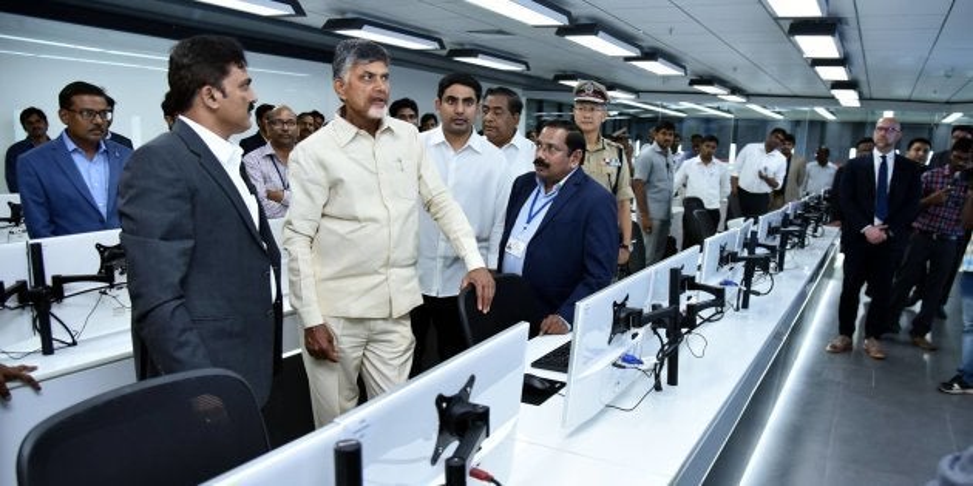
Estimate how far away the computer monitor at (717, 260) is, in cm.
269.1
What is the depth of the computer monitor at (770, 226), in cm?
377.1
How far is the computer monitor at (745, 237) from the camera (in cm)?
309.6
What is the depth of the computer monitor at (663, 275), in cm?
193.6
